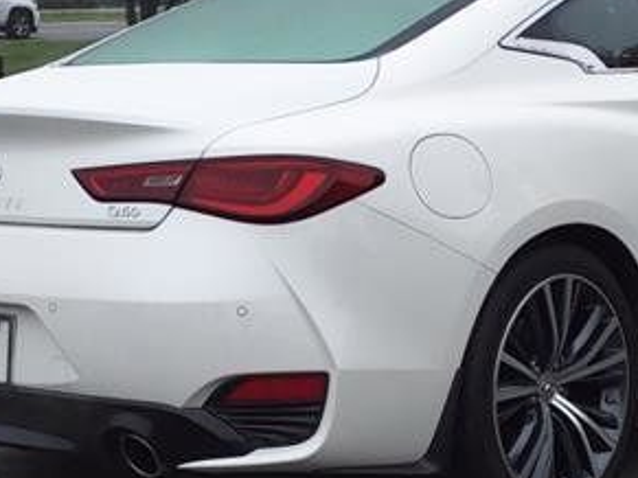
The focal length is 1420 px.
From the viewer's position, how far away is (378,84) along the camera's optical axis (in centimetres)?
339

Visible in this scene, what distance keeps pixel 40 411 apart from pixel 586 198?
1.43m

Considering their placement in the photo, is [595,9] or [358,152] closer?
[358,152]

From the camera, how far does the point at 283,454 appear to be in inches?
123

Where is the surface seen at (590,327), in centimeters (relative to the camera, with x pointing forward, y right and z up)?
(365, 71, -23)

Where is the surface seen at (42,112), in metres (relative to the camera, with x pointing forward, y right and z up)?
(3.38, -0.64, 0.29)

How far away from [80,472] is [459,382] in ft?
5.14

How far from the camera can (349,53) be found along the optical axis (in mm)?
3578

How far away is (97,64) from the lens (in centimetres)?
400

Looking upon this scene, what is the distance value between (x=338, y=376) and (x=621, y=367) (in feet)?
3.23

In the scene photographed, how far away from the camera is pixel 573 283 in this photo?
3.58 m

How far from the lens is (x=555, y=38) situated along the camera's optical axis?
3.82 meters

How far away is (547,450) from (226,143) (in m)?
1.16

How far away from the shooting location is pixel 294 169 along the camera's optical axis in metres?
3.11

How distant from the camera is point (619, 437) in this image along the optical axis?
3725mm

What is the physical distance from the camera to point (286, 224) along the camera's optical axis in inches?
121

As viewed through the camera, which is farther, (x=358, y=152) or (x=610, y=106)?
(x=610, y=106)

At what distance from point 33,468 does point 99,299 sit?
152cm

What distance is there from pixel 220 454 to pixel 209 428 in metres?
0.08

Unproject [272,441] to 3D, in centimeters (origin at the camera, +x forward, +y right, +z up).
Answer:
(314, -10, -45)

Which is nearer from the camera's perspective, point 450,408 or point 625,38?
point 450,408
